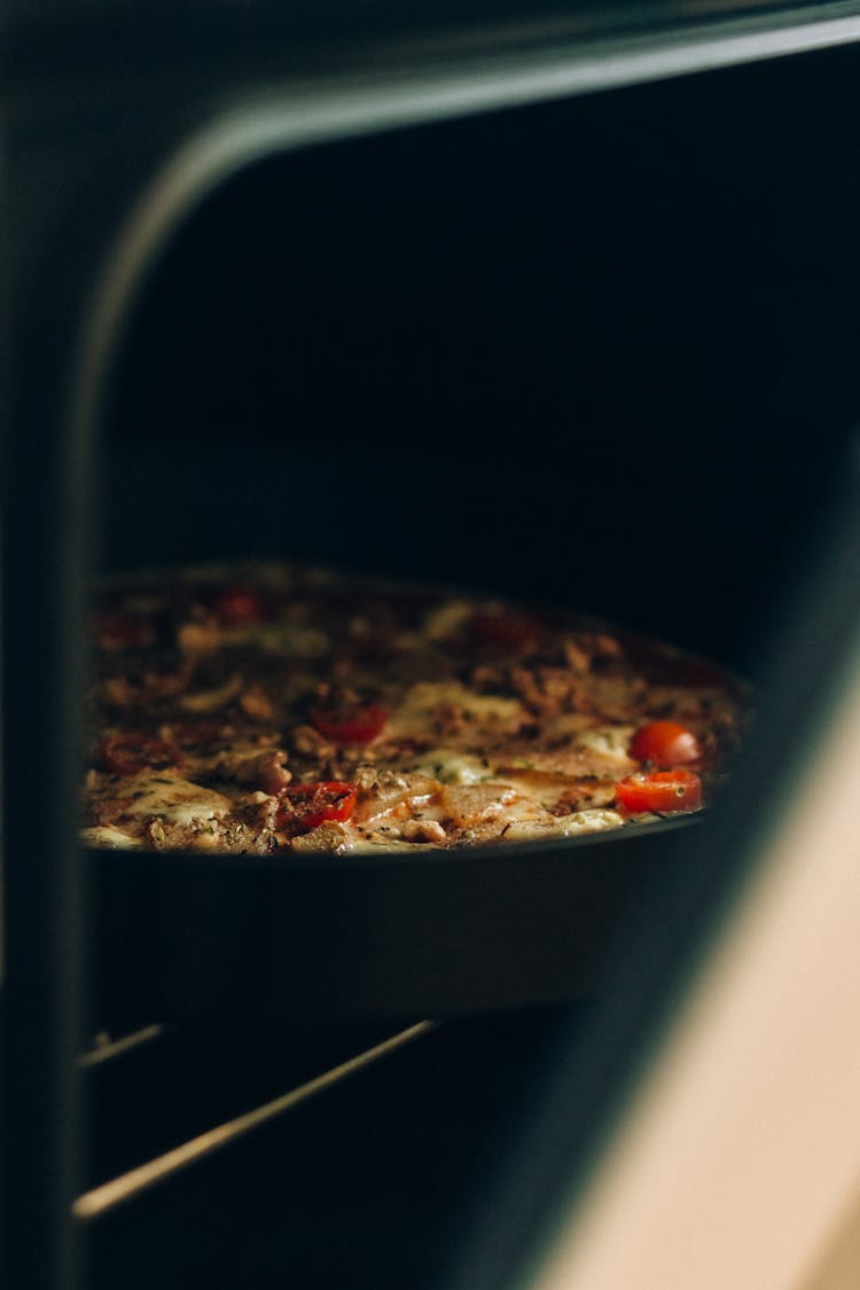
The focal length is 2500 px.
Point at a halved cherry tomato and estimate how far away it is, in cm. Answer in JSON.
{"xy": [659, 792], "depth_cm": 90.8}
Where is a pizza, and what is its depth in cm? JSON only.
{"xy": [381, 718], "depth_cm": 99.0}
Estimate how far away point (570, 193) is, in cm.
95.6
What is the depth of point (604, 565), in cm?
117.4
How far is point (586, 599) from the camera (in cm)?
118.9
